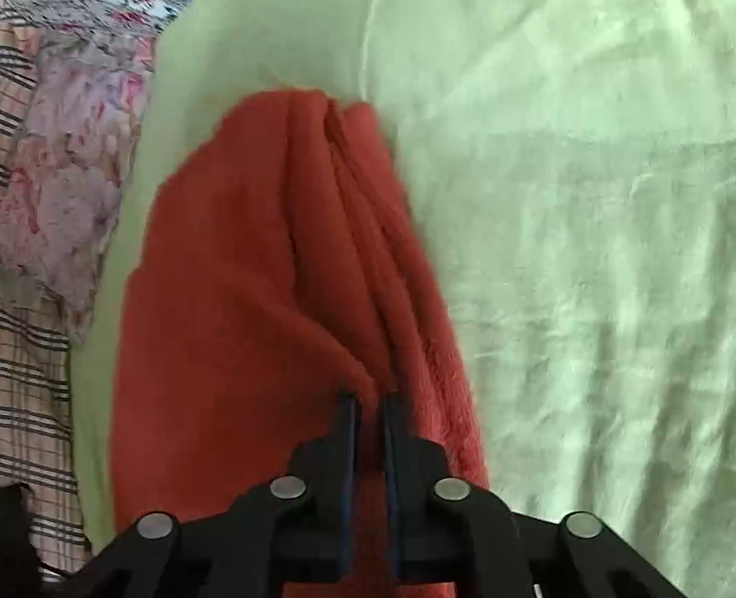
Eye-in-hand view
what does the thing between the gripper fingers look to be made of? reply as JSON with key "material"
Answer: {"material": "fabric"}
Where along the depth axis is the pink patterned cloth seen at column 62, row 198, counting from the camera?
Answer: Roughly 44 centimeters.
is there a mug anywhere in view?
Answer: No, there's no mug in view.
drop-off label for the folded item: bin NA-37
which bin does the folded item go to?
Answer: Bin NA-37
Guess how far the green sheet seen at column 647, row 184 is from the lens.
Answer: Roughly 10 centimeters.
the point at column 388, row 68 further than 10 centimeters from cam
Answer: Yep.
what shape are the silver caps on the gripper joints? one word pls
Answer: Round
